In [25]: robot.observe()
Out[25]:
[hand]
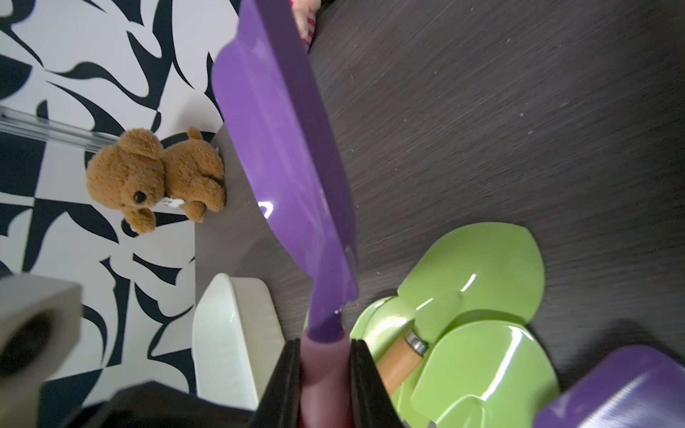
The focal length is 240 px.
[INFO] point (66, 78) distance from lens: 18 inches.
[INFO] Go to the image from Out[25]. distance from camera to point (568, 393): 5 inches.
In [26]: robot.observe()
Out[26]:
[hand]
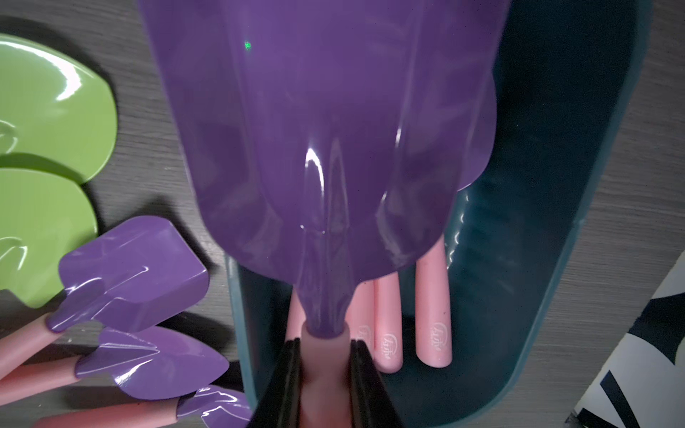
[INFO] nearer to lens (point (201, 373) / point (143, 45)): Point (143, 45).
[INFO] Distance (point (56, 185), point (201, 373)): 6 inches.
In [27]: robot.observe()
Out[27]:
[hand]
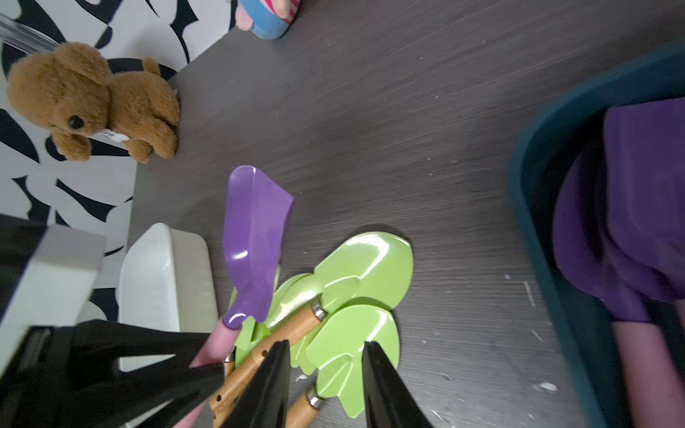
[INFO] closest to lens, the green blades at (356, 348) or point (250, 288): Point (250, 288).
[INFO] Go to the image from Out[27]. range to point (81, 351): 5 inches.
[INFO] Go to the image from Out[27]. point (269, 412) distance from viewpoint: 3 inches.
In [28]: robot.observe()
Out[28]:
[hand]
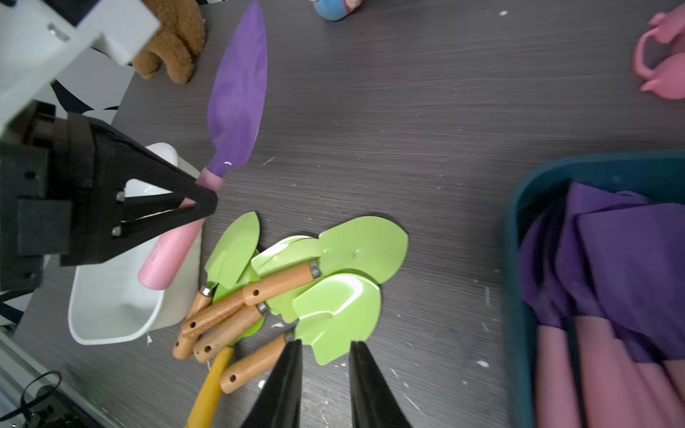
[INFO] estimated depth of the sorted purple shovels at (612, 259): 7 inches.
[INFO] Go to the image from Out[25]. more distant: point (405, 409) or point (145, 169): Point (145, 169).
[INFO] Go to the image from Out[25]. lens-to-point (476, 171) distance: 7 inches.
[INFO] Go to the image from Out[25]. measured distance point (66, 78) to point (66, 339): 25 inches.
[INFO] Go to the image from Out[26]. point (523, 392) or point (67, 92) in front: Point (67, 92).
